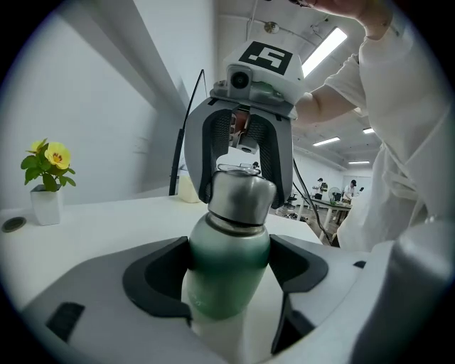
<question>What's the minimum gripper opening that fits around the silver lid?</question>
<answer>roughly 4.8 cm</answer>
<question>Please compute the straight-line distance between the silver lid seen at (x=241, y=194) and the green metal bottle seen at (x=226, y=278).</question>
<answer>roughly 7.1 cm</answer>
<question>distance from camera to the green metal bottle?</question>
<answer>Maybe 7.0 cm.</answer>
